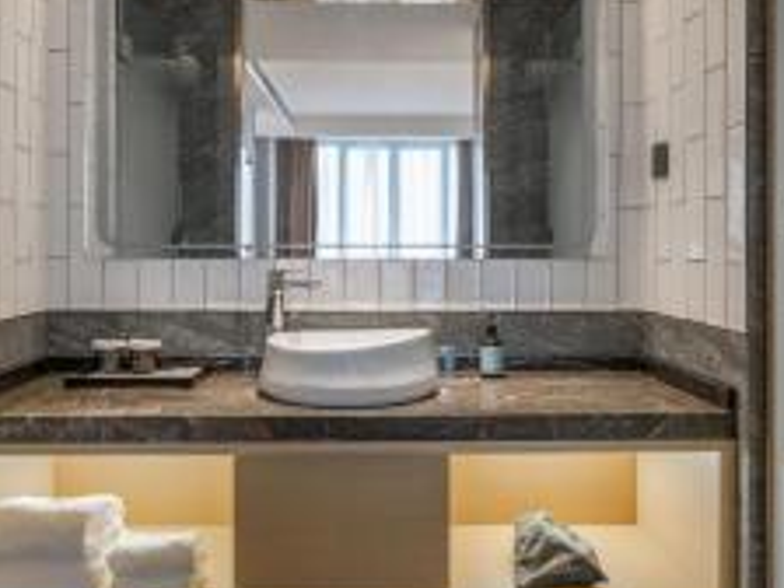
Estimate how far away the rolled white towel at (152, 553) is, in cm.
218.2
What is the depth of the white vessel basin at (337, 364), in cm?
218.9
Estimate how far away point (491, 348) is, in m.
2.672
